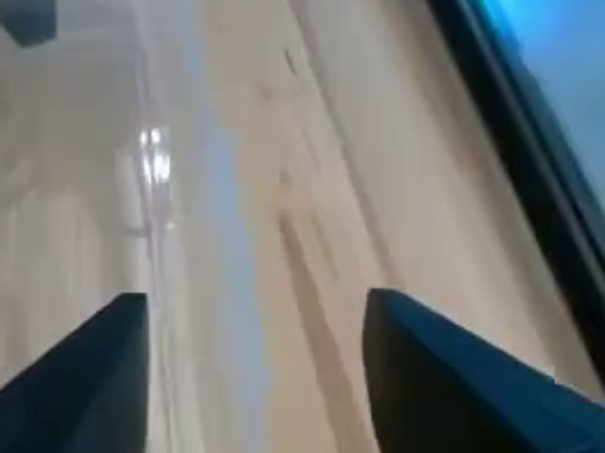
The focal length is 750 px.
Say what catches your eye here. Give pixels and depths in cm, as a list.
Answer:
- lid (12, 193): 24.8 cm

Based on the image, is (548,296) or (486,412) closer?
(486,412)

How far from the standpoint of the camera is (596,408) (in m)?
0.074

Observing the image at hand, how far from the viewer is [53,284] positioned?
23.8 centimetres

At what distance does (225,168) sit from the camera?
0.302 metres

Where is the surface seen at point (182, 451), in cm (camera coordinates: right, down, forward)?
(-3.8, 7.1, 23.2)

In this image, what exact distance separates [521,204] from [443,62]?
8.9 centimetres

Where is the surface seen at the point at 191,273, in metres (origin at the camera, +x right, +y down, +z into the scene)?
(-0.041, 0.017, 0.268)

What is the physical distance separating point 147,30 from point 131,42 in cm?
1.2

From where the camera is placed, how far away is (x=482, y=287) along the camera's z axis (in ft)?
1.107

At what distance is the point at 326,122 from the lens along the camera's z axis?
346 millimetres

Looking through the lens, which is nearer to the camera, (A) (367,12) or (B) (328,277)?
(B) (328,277)

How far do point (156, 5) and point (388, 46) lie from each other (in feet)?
0.423

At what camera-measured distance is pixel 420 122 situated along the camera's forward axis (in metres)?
0.379

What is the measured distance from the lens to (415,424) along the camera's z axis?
0.288 feet

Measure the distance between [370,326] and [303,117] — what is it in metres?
0.244

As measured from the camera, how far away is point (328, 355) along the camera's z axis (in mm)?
279

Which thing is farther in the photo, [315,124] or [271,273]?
[315,124]
